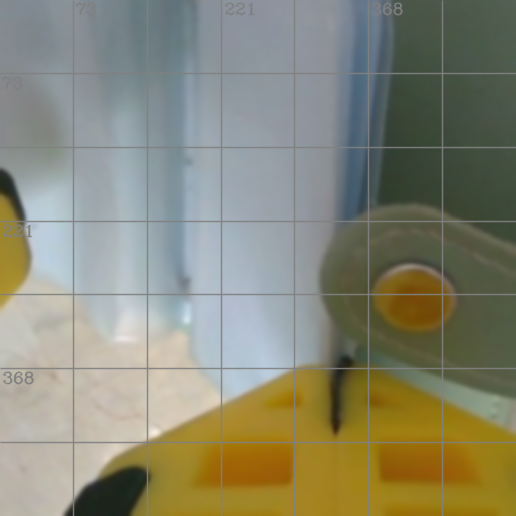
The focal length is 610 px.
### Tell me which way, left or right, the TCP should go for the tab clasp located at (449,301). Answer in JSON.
{"estimate": "right"}

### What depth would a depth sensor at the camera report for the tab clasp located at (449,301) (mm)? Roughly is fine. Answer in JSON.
{"estimate_mm": 75}

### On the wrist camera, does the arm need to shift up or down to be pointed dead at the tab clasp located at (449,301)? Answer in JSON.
{"estimate": "up"}

